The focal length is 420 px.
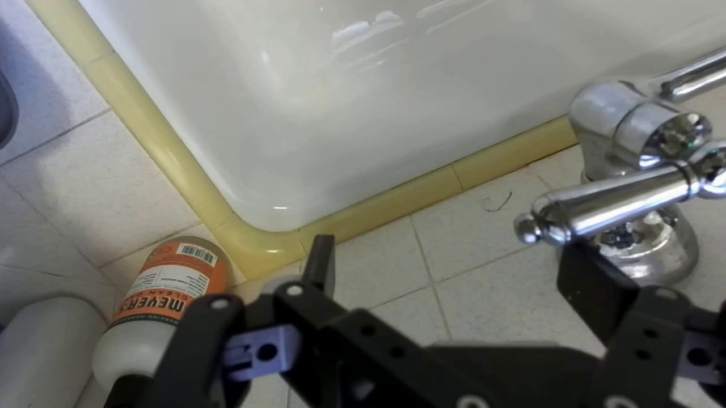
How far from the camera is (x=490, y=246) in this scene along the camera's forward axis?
296 millimetres

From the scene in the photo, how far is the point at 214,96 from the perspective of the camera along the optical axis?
1.266ft

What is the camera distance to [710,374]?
11.2 cm

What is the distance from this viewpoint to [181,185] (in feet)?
1.11

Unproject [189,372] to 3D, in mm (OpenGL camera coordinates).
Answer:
(-36, -34, -84)

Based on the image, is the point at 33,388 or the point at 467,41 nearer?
the point at 33,388

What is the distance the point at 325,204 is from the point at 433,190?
3.90 inches

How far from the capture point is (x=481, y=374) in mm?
85

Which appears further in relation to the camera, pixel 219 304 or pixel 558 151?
pixel 558 151

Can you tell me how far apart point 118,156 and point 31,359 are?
17.1 cm

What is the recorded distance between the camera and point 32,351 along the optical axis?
0.33m

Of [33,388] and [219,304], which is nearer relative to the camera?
[219,304]

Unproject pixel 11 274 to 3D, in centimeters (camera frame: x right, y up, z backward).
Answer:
(-30.8, -6.0, -36.2)

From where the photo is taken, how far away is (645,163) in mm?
163

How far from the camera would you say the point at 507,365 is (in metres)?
0.09

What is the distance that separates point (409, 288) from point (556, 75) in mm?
232

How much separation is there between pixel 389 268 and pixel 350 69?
9.85 inches

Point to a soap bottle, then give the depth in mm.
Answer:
(171, 283), 301 mm
